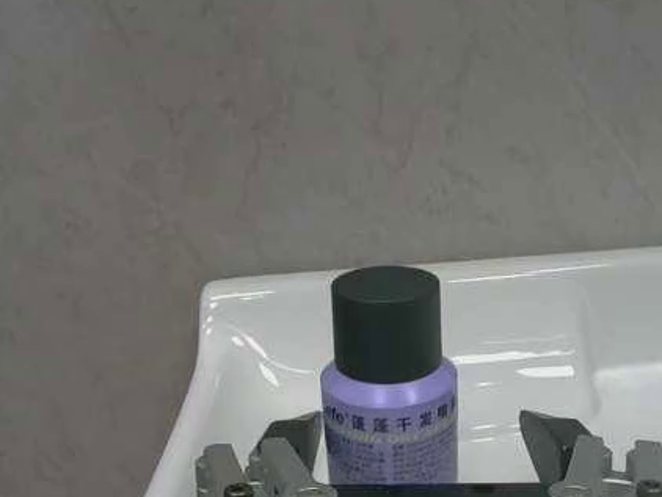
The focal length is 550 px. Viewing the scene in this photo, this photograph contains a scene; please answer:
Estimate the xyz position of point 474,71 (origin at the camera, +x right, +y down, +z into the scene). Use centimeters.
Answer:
(7.0, -8.6, 26.5)

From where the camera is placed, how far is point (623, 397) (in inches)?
11.10

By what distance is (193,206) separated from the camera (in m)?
0.28

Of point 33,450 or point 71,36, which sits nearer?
point 71,36

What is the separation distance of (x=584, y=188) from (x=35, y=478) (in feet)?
1.15

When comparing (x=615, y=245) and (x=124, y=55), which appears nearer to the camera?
(x=124, y=55)

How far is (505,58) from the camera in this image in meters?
0.26

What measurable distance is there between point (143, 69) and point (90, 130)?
0.04 m

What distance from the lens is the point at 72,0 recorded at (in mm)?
251

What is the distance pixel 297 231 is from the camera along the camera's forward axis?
28.3 cm

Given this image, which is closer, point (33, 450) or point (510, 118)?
point (510, 118)

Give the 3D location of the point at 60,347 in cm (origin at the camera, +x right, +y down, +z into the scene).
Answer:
(-14.3, 5.3, 29.7)

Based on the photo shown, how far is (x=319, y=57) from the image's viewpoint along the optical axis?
0.26 metres

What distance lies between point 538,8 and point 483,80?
4.1cm

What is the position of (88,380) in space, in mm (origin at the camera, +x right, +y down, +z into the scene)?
(-131, 72, 303)

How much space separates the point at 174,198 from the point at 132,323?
0.07 metres

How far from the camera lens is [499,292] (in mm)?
282

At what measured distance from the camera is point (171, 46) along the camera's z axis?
0.844ft

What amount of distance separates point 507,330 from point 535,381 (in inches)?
1.18

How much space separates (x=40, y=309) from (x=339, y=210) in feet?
0.53

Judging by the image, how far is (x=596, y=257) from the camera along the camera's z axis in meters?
0.29
